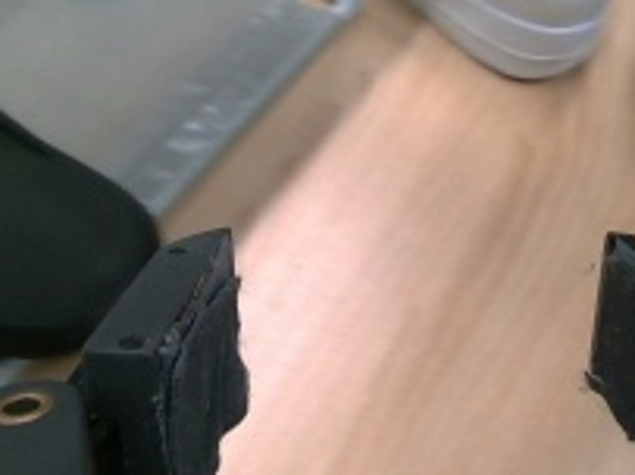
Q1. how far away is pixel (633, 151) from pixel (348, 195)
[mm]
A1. 176

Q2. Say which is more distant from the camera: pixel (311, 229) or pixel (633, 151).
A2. pixel (633, 151)

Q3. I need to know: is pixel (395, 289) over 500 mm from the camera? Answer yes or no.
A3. no

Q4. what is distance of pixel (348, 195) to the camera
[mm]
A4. 348

